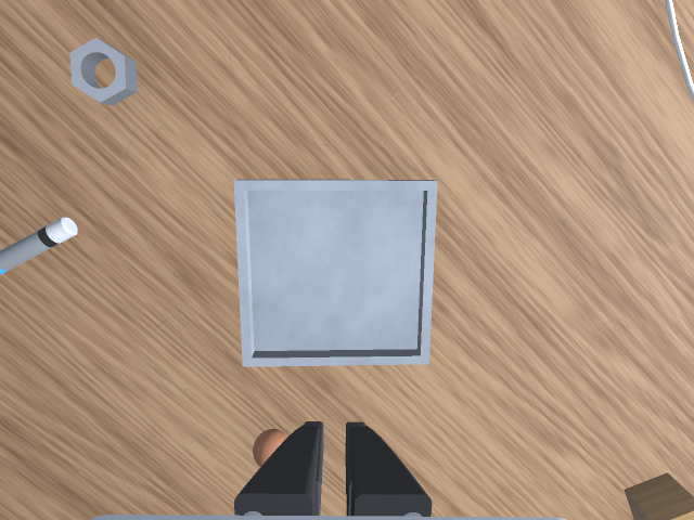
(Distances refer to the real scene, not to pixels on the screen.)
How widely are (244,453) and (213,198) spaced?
0.197 metres

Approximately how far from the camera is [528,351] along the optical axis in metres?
0.346

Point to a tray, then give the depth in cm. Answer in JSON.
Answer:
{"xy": [335, 271], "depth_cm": 32.3}

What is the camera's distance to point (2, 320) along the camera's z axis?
12.74 inches

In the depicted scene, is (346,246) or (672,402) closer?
(346,246)

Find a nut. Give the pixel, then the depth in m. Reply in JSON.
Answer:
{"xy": [87, 68], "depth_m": 0.282}

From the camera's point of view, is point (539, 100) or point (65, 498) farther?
point (65, 498)

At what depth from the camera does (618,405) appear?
36.0 centimetres

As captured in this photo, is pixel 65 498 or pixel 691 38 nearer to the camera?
pixel 691 38

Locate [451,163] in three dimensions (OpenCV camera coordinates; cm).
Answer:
(7.2, -6.7, 31.4)

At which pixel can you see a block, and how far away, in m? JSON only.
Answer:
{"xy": [660, 499], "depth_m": 0.356}

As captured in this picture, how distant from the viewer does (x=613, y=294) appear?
0.339 m

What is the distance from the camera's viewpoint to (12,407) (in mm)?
338

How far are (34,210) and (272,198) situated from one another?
161 mm

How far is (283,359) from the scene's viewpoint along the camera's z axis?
0.323m

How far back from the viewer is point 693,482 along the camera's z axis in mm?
378

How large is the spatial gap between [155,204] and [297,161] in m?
0.101

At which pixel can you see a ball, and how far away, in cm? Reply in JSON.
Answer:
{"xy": [267, 444], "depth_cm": 32.7}

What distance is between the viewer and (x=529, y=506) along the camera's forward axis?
376mm

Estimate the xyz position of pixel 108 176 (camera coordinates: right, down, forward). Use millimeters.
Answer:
(-160, -56, 306)

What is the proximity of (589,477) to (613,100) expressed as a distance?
0.963ft
